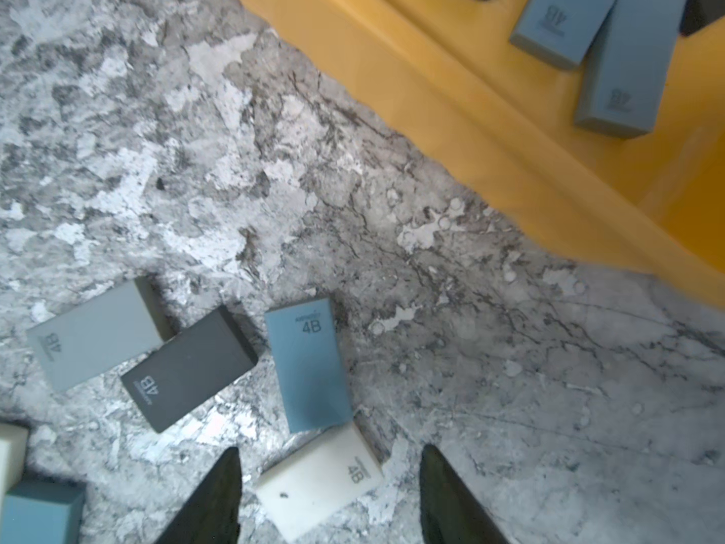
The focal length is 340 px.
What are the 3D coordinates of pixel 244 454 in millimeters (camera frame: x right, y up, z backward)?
(-49, -69, -134)

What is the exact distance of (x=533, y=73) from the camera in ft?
0.450

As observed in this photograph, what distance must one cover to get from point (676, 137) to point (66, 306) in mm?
246

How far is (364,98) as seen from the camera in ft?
0.391

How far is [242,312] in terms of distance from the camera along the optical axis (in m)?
0.131

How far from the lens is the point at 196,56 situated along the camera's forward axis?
124 mm

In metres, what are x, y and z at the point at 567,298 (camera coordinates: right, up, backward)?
(0.082, -0.010, -0.145)

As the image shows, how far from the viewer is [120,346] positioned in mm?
117

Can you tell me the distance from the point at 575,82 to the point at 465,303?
8.9 centimetres

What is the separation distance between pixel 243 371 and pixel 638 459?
0.165m

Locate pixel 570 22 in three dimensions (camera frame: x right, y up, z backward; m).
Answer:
(0.071, 0.080, -0.125)

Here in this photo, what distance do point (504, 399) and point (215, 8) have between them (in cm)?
18.1

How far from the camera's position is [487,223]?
0.139 m

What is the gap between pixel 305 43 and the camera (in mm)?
114

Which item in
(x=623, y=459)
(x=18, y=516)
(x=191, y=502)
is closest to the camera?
(x=191, y=502)

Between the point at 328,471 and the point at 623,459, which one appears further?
the point at 623,459

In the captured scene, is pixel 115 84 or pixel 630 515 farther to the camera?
pixel 630 515

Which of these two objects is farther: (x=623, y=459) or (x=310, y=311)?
(x=623, y=459)

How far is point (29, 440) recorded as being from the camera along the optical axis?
124 millimetres

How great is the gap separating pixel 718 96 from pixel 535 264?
0.091 m

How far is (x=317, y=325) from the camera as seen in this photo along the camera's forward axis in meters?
0.125

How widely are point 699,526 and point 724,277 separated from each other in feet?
0.474

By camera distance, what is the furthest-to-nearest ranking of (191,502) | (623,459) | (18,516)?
(623,459) > (18,516) > (191,502)
